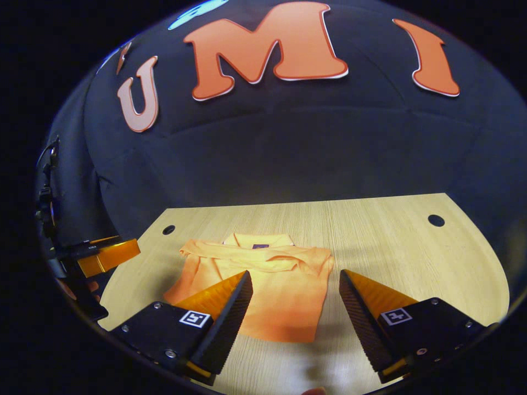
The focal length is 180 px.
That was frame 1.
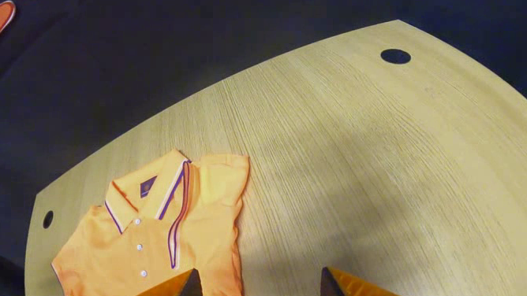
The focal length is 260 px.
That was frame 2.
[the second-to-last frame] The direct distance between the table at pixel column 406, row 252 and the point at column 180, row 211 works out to 71.8 cm.
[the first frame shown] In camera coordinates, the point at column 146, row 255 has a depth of 43.5 cm.
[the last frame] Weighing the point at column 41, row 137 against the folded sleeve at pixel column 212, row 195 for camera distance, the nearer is the folded sleeve at pixel column 212, row 195.
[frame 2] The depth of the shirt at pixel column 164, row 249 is 26.5 cm.
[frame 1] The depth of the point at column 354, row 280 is 11.1 cm.
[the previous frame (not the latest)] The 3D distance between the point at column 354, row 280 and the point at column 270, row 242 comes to 28.3 cm.
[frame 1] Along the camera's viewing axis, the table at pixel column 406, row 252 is 25.6 cm out.
